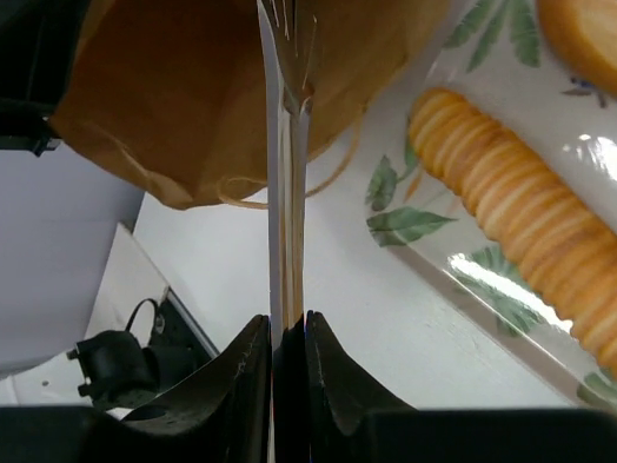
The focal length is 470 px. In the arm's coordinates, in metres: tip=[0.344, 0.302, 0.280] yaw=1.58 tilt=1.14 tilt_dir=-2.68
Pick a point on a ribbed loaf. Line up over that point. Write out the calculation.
Ribbed loaf: pixel (551, 256)
Where the gripper would land: (538, 305)
Gap right in the picture ≈ 0.020 m
Gap up in the picture ≈ 0.032 m
Picture right, in the arm's axes = (cos(yaw), sin(yaw)) = (cos(1.58), sin(1.58)) = (-0.009, 1.000)
Picture up, in the arm's axes = (-sin(yaw), cos(yaw)) = (-1.000, -0.009)
Move = gap right × picture right + gap up × picture up = 0.020 × (-0.009, 1.000) + 0.032 × (-1.000, -0.009) = (-0.032, 0.020) m
New position = tip + move = (0.344, 0.302) + (-0.032, 0.020) = (0.312, 0.322) m
Length of the move = √((-0.032)² + 0.020²) = 0.038 m
Lined up before the move (within 0.02 m)? 0.038 ≥ 0.02, so no
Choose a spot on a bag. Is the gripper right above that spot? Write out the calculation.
Bag: pixel (198, 79)
Where the gripper would land: (538, 305)
Gap right in the picture ≈ -0.209 m
Gap up in the picture ≈ 0.187 m
Picture right, in the arm's axes = (cos(yaw), sin(yaw)) = (cos(1.58), sin(1.58)) = (-0.009, 1.000)
Picture up, in the arm's axes = (-sin(yaw), cos(yaw)) = (-1.000, -0.009)
Move = gap right × picture right + gap up × picture up = -0.209 × (-0.009, 1.000) + 0.187 × (-1.000, -0.009) = (-0.185, -0.211) m
New position = tip + move = (0.344, 0.302) + (-0.185, -0.211) = (0.159, 0.091) m
Length of the move = √((-0.185)² + (-0.211)²) = 0.281 m
Lined up (within 0.02 m)? 0.281 ≥ 0.02, so no
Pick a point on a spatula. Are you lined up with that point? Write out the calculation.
Spatula: pixel (280, 151)
Where the gripper would land: (538, 305)
Gap right in the picture ≈ 0.003 m
Gap up in the picture ≈ 0.053 m
Picture right, in the arm's axes = (cos(yaw), sin(yaw)) = (cos(1.58), sin(1.58)) = (-0.009, 1.000)
Picture up, in the arm's axes = (-sin(yaw), cos(yaw)) = (-1.000, -0.009)
Move = gap right × picture right + gap up × picture up = 0.003 × (-0.009, 1.000) + 0.053 × (-1.000, -0.009) = (-0.053, 0.003) m
New position = tip + move = (0.344, 0.302) + (-0.053, 0.003) = (0.291, 0.305) m
Length of the move = √((-0.053)² + 0.003²) = 0.053 m
Lined up (within 0.02 m)? 0.053 ≥ 0.02, so no
